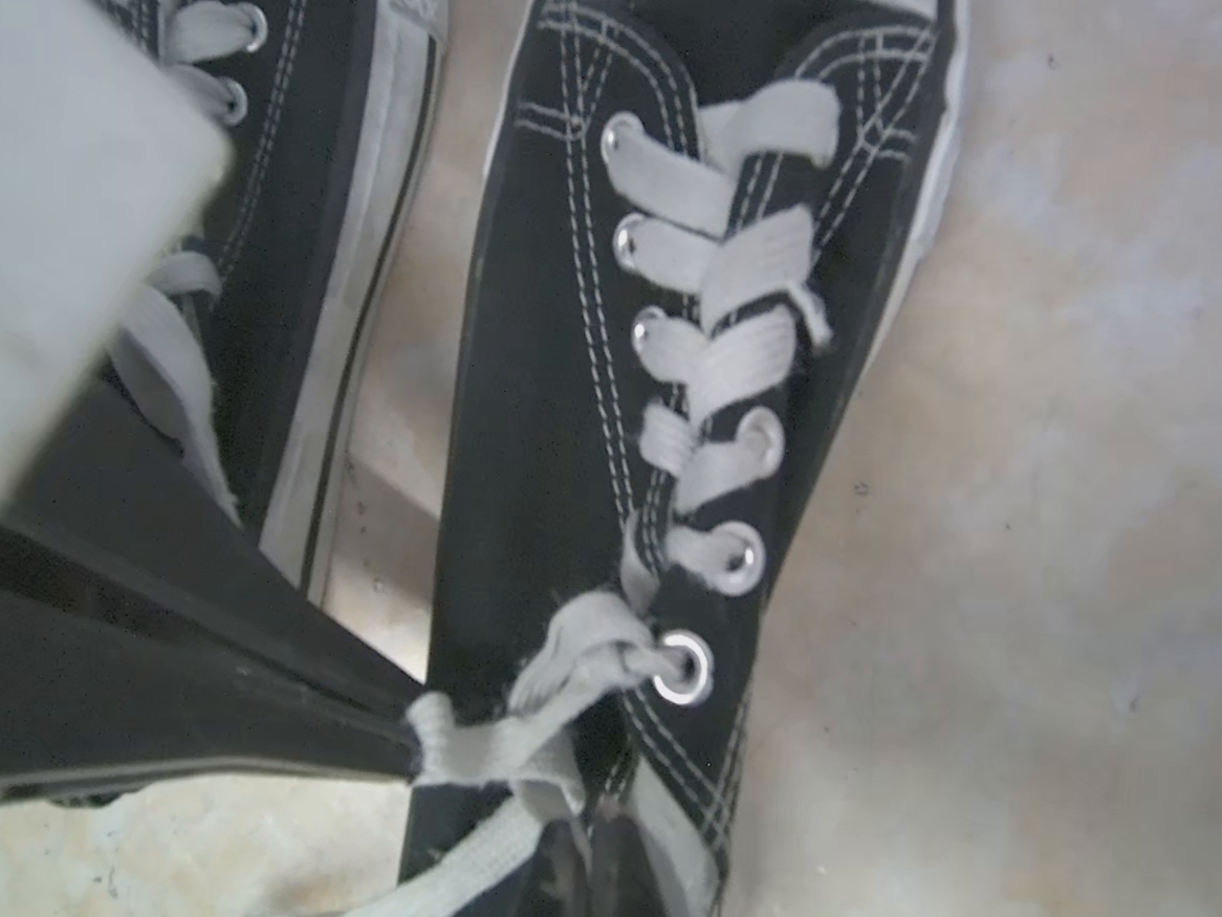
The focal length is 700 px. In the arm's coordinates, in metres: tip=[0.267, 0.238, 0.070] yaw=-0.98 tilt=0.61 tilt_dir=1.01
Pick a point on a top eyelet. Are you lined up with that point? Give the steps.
Top eyelet: at (683, 664)
Where the gripper would land if it went straight down: (619, 780)
Error right in the picture ≈ 0.011 m
Error up in the picture ≈ 0.018 m
Picture right, in the arm's axes = (cos(yaw), sin(yaw)) = (cos(-0.98), sin(-0.98)) = (0.557, -0.830)
Picture up, in the arm's axes = (-sin(yaw), cos(yaw)) = (0.830, 0.557)
Move = error right × picture right + error up × picture up = 0.011 × (0.557, -0.830) + 0.018 × (0.830, 0.557) = (0.021, 0.001) m
New position = tip + move = (0.267, 0.238) + (0.021, 0.001) = (0.288, 0.239) m
Distance to move = √(0.021² + 0.001²) = 0.021 m
Lined up (within 0.02 m)? 0.021 ≥ 0.02, so no
